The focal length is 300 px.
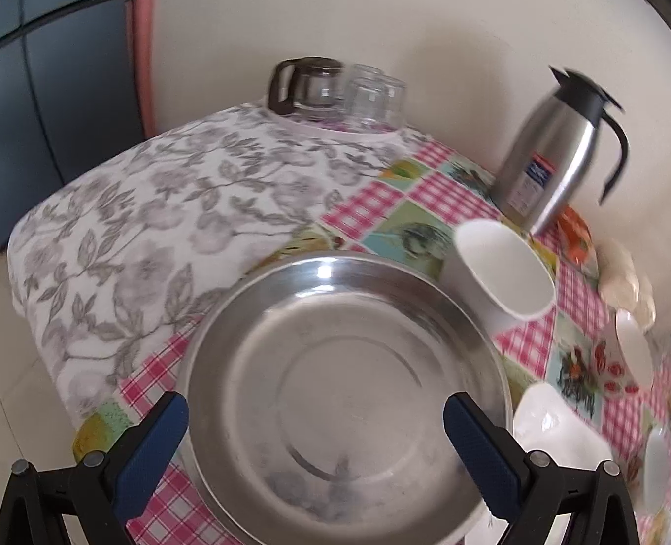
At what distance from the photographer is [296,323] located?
0.232 m

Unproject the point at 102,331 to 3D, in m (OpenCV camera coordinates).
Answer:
(-0.193, 0.044, 0.192)

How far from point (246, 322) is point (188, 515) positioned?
0.145m

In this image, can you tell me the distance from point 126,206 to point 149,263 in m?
0.110

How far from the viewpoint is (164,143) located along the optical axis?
0.389 meters

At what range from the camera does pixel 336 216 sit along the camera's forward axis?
0.326 meters

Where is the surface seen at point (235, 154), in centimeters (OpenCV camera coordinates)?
(-13.5, -16.8, 38.4)

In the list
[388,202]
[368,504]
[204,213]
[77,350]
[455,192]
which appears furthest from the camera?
[455,192]

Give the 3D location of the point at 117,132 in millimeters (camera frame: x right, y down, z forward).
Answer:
(-885, -625, 921)

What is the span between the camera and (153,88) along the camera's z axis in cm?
99.7

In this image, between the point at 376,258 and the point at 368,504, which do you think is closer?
the point at 368,504

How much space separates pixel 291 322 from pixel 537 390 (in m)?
0.215

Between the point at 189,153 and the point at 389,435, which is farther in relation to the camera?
the point at 189,153

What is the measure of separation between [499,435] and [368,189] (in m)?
0.337

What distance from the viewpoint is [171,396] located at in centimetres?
8.7

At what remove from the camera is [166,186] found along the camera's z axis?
12.56 inches

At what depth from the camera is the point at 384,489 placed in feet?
0.532

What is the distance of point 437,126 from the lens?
0.555 metres

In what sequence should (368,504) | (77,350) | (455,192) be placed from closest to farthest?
(368,504)
(77,350)
(455,192)

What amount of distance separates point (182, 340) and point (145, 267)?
0.092 meters

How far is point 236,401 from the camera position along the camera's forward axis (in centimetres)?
18.3

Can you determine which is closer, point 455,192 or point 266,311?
point 266,311

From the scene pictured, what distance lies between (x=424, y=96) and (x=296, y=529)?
27.19 inches
